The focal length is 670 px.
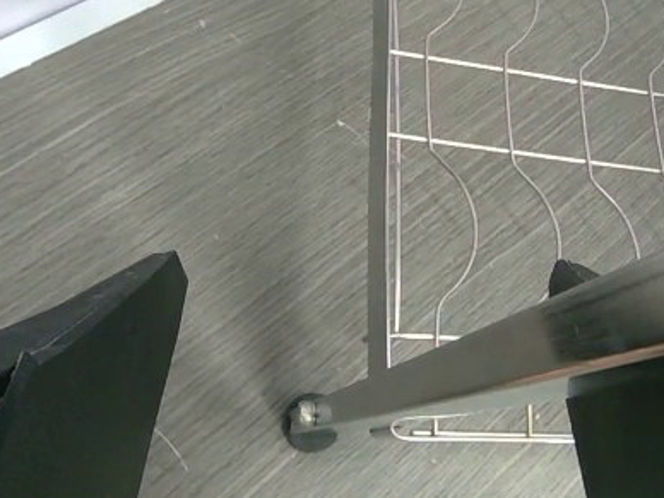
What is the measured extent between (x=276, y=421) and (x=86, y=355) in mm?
191

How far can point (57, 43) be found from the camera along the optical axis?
0.313 metres

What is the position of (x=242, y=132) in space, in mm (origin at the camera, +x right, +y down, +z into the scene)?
(-42, -55, 315)

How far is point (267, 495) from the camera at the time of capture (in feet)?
0.910

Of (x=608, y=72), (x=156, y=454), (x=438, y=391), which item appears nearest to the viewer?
(x=438, y=391)

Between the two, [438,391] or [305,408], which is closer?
[438,391]

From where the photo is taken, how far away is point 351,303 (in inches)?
11.96

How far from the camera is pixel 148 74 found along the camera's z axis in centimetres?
31.4

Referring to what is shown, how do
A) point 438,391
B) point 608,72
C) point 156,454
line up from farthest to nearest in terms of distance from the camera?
point 608,72, point 156,454, point 438,391

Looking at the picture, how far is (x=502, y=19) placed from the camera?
360mm

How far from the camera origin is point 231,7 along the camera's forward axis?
0.331 meters

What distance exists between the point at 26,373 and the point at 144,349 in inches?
1.72

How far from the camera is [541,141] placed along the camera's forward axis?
1.128ft

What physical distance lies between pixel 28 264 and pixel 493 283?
0.672 feet

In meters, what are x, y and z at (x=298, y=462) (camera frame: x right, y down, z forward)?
(-0.013, 0.087, 0.283)

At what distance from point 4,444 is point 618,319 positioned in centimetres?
7.5

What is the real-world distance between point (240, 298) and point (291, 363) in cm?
3.6

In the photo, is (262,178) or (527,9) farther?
(527,9)

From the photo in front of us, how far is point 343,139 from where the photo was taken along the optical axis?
1.062 feet

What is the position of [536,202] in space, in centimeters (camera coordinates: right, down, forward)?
(10.4, -2.3, 33.4)

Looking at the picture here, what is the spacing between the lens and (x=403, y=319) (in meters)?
0.306

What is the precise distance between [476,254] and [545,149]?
0.236 ft

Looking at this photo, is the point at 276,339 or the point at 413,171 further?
the point at 413,171
